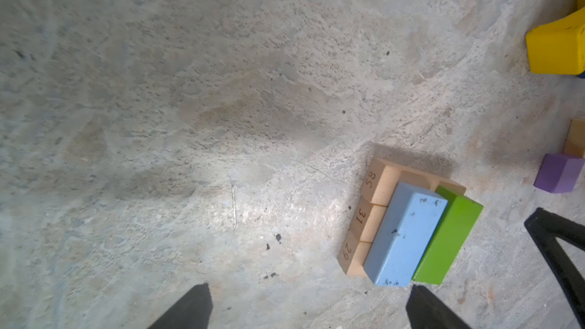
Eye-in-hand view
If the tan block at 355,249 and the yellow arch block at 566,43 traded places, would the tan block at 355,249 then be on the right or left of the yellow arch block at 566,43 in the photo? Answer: Right.
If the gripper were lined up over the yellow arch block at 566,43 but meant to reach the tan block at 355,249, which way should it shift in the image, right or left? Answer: Left.
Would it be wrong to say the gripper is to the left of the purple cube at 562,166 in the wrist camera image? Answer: No.
